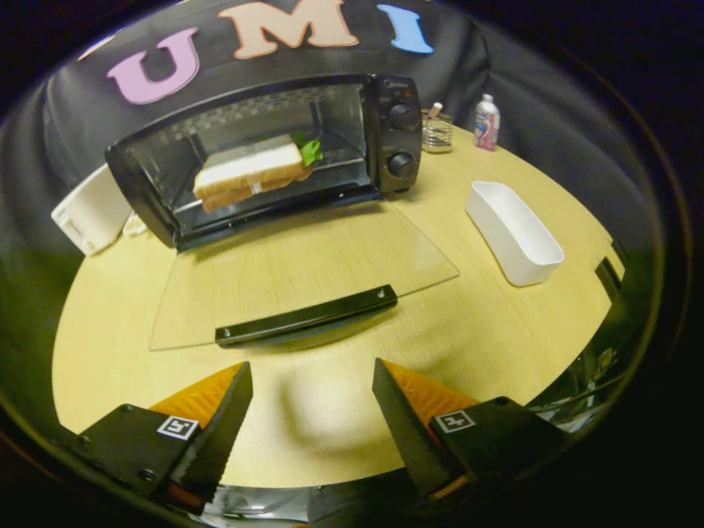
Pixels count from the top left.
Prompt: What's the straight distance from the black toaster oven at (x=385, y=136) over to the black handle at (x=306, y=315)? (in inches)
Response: The direct distance between the black toaster oven at (x=385, y=136) and the black handle at (x=306, y=315) works out to 8.7 in.

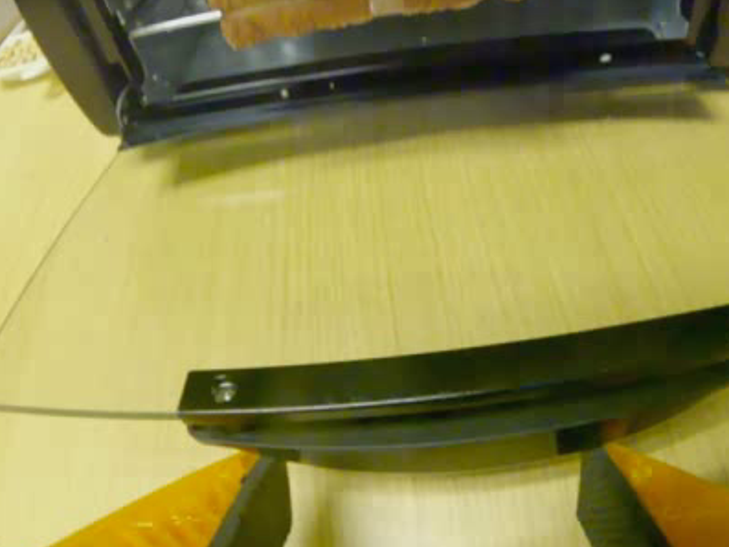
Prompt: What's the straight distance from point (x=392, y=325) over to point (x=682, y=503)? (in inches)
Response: The direct distance between point (x=392, y=325) and point (x=682, y=503) works out to 4.6 in.

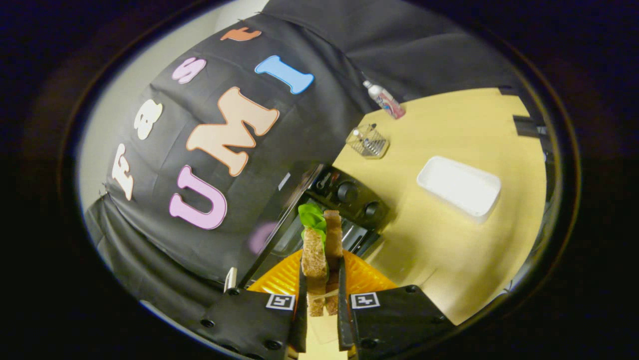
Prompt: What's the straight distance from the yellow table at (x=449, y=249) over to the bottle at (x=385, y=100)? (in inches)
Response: The direct distance between the yellow table at (x=449, y=249) and the bottle at (x=385, y=100) works out to 20.4 in.

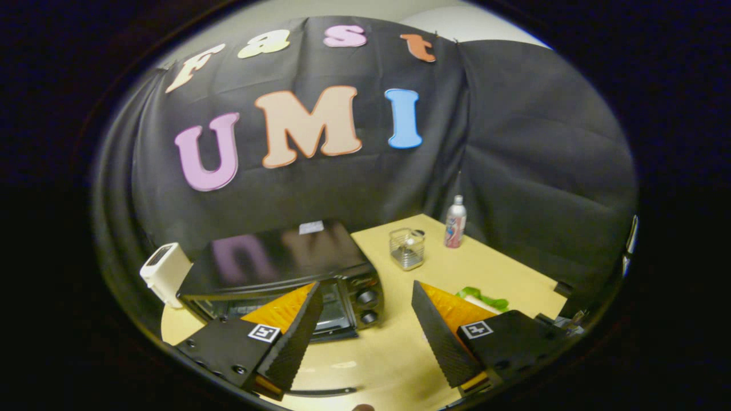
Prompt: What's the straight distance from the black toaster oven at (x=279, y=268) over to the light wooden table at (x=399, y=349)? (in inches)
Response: The direct distance between the black toaster oven at (x=279, y=268) and the light wooden table at (x=399, y=349) works out to 10.2 in.

